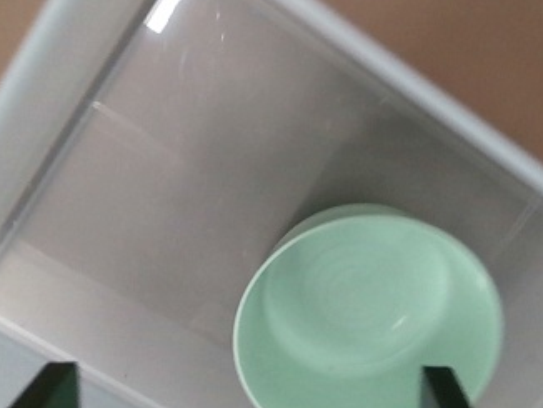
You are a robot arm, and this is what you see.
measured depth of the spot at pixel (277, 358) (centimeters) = 34.4
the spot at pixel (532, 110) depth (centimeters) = 30.4
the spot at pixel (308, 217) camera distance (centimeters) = 32.3
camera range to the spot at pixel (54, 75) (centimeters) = 23.3
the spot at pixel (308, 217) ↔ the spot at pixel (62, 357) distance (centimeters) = 15.1
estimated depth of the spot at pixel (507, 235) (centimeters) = 32.6
